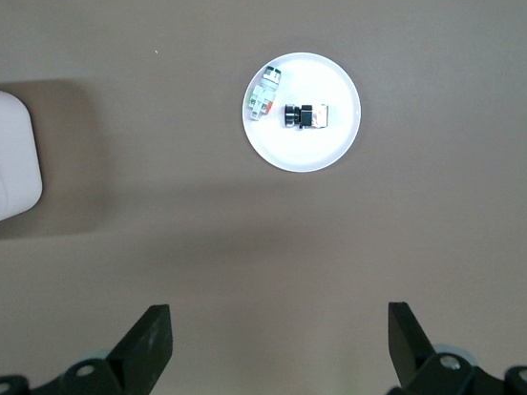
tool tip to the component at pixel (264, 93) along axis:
41.2 cm
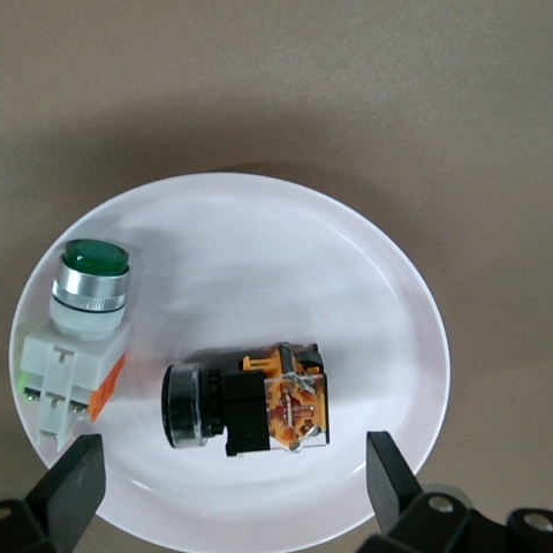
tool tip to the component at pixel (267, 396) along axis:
2.0 cm
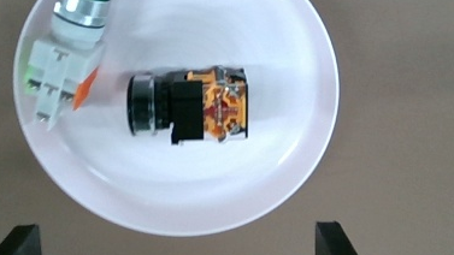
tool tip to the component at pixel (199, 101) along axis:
9.8 cm
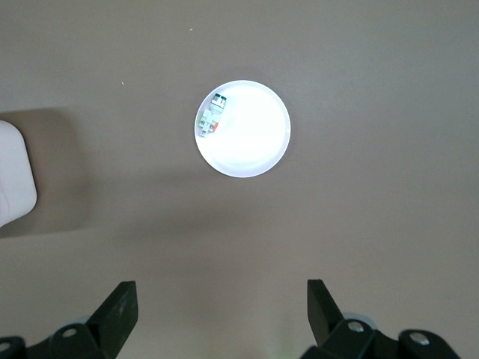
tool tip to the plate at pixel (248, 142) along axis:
42.6 cm
